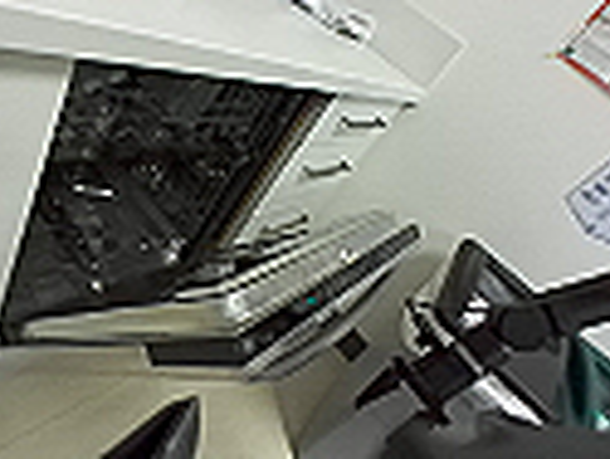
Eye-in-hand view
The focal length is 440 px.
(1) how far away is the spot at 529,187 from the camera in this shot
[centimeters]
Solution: roughly 132 centimeters
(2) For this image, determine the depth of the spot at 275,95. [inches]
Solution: roughly 38 inches
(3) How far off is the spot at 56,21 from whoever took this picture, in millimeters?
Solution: roughly 377 millimeters
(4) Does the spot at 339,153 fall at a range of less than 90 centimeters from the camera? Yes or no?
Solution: no
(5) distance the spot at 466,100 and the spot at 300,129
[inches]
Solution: roughly 23 inches
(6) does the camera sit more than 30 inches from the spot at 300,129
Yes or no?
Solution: yes
